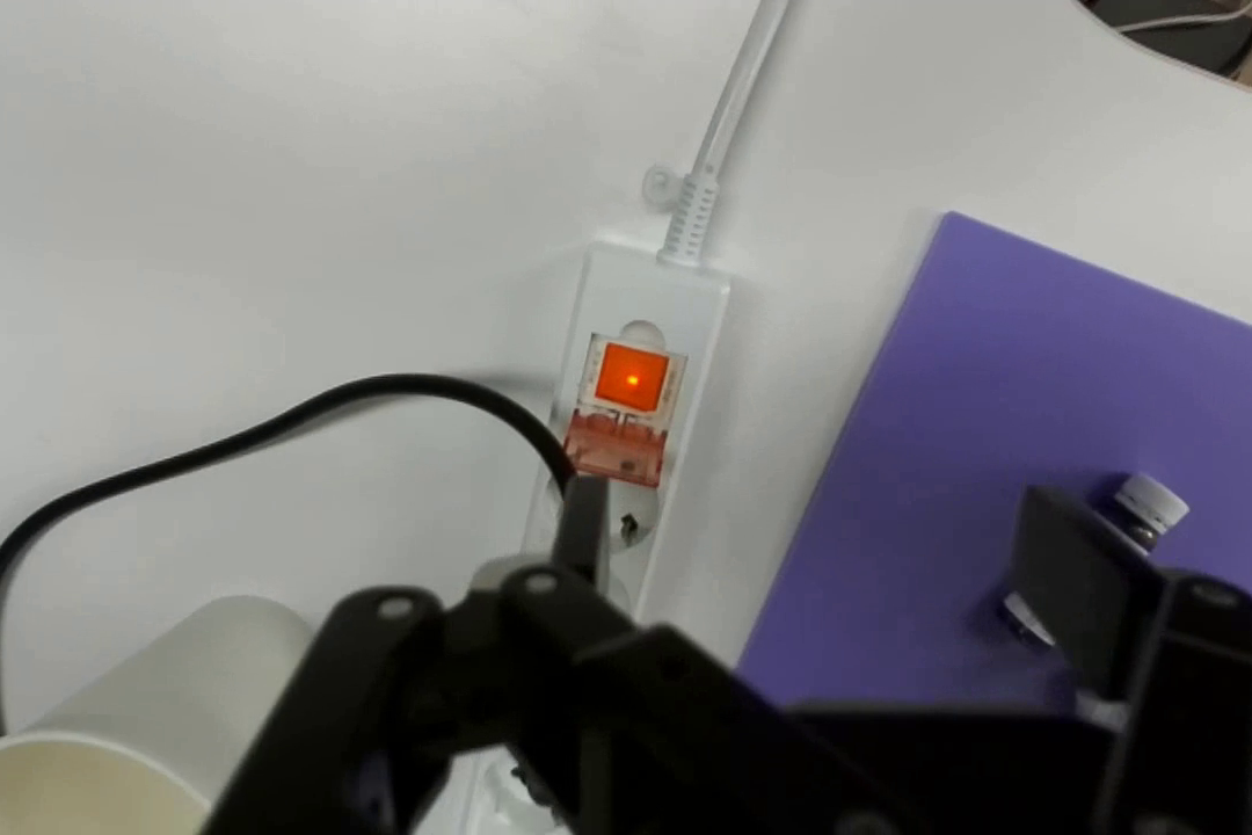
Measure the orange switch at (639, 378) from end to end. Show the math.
Real size ≈ 2.2 cm
Endpoints: (601, 369), (663, 385)
Apparent size = sqrt((663 - 601)^2 + (385 - 369)^2) = 64 px
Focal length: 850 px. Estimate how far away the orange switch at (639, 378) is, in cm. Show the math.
Depth = focal length * real size / apparent size = 850 * 2.2 / 64 = 29.2 cm
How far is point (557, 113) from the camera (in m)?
0.29
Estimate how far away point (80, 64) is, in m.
0.29
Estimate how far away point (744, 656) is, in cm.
36.4
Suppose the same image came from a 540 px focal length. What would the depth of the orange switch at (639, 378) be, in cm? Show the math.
Depth = focal length * real size / apparent size = 540 * 2.2 / 64 = 18.6 cm
